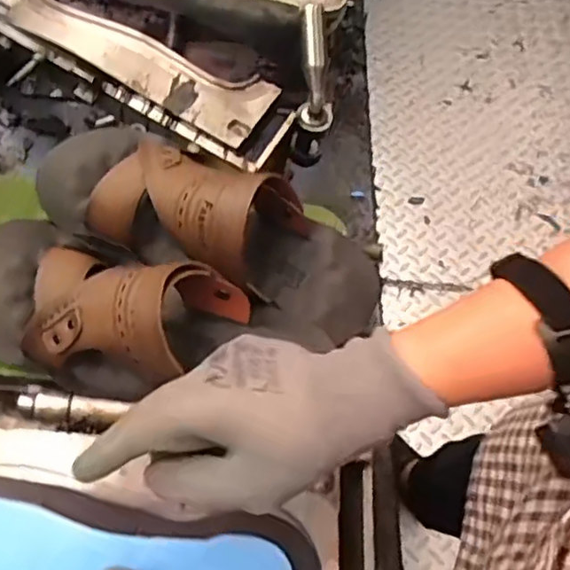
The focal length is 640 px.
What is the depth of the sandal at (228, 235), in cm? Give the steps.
Endpoints: (57, 144), (376, 311)
Actual span ≈ 28.0 cm
Apparent span = sqrt((376 - 57)^2 + (311 - 144)^2) = 360 px
Distance = focal length * actual span / apparent span = 640 * 28.0 / 360 = 49.8 cm
